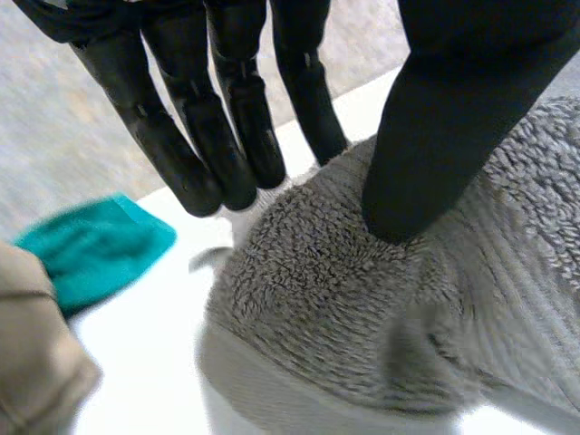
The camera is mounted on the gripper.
From the viewpoint of this photo, the spot at pixel (49, 391) is 6.6 inches away.
From the viewpoint of this photo, the spot at pixel (61, 265) is 11.0 inches away.
From the viewpoint of this photo, the spot at pixel (101, 332) is 9.2 inches away.
